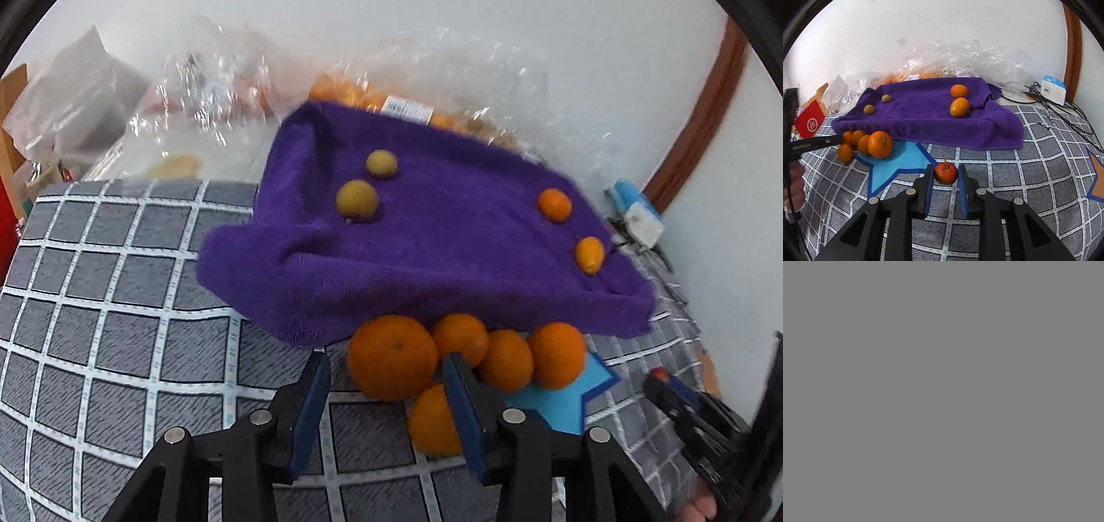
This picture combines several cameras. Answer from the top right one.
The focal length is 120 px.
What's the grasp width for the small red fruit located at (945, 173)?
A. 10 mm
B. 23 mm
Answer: B
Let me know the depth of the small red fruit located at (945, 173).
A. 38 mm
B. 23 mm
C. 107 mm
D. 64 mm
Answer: C
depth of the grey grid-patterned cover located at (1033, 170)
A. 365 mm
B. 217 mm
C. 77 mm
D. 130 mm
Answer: D
